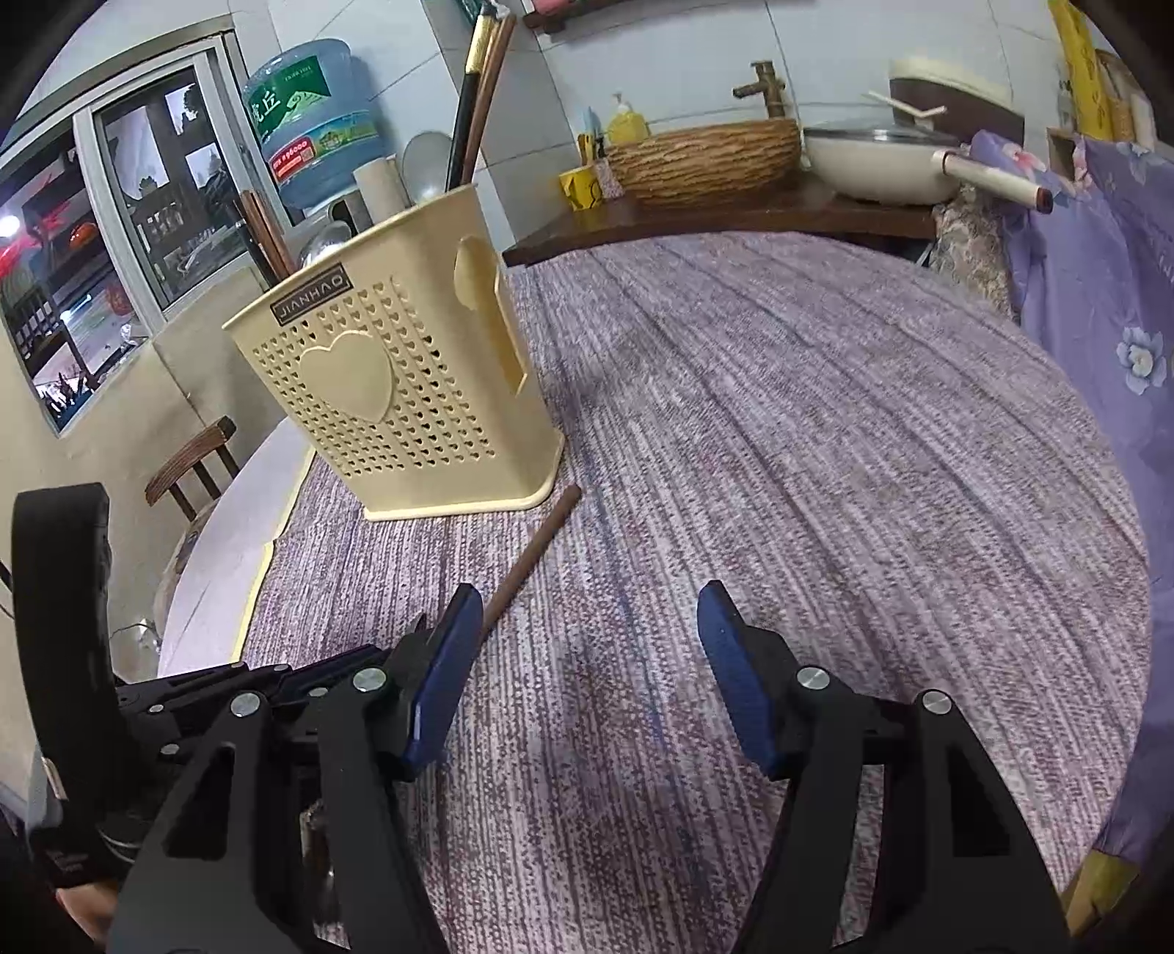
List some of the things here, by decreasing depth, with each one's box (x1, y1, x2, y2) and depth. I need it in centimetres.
- yellow cup: [559, 164, 605, 211]; 92.5 cm
- yellow soap dispenser: [607, 92, 651, 146]; 85.5 cm
- brown woven basin: [608, 118, 801, 205]; 57.7 cm
- white frying pan: [804, 123, 1053, 214]; 41.1 cm
- brown wooden chopstick: [481, 484, 582, 644]; 20.1 cm
- beige plastic utensil holder: [224, 186, 564, 520]; 17.5 cm

